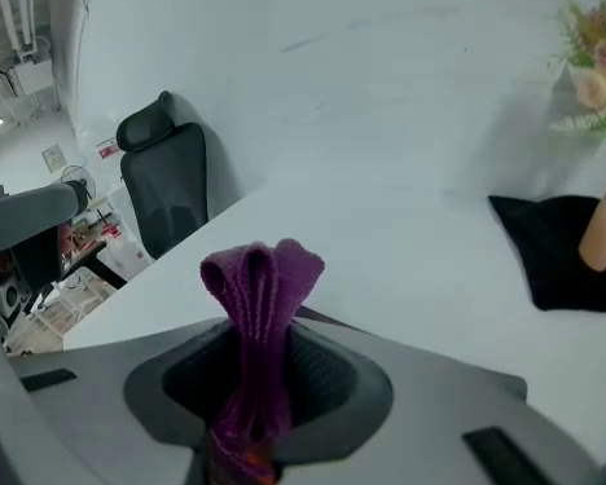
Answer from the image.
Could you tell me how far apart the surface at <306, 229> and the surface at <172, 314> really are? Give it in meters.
About 0.239 m.
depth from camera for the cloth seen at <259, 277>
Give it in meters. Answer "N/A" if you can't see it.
About 0.098 m.
